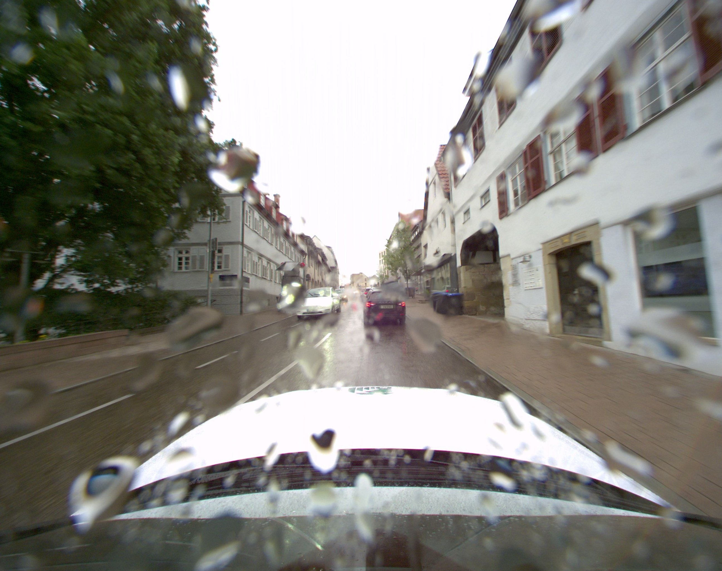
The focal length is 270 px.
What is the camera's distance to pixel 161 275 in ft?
36.8

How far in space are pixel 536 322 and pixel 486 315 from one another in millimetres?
5101

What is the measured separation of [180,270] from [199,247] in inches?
69.0

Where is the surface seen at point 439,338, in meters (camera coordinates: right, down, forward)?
(2.12, 1.57, 7.84)

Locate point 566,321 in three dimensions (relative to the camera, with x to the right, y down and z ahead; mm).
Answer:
(5129, 953, 6925)

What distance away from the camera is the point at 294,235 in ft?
108

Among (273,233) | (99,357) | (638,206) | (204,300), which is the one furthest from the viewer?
(273,233)

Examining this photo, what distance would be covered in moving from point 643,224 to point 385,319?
754 centimetres

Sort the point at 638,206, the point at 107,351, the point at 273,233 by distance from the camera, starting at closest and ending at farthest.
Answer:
the point at 638,206, the point at 107,351, the point at 273,233

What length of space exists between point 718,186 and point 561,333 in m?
4.10

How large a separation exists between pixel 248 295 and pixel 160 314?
19.4 ft

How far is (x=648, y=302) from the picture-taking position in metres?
4.93

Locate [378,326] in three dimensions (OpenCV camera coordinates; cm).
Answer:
(47, 163, 1052)

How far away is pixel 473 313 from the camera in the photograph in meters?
13.1

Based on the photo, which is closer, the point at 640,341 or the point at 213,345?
the point at 640,341

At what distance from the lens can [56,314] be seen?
8886mm

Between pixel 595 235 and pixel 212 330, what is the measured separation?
40.7 ft

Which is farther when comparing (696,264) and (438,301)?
(438,301)

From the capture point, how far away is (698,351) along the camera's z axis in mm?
4007

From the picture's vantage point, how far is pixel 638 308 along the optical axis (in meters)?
5.00

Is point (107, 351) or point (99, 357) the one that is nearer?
point (99, 357)

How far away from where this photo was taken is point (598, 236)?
18.5 ft

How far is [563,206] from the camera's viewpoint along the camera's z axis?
656cm
